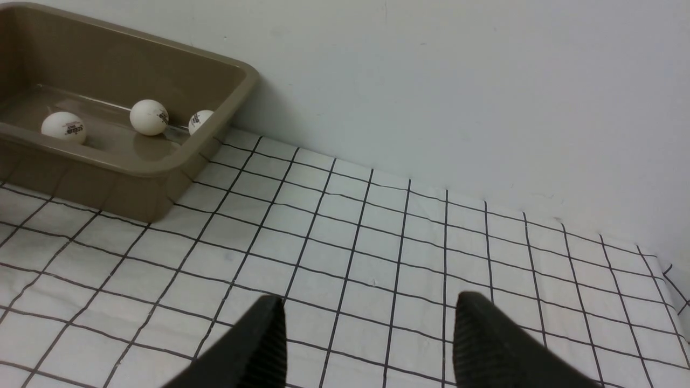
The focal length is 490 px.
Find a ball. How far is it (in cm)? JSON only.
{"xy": [149, 117], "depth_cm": 53.2}
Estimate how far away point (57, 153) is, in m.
0.390
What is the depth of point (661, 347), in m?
0.475
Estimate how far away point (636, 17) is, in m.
0.449
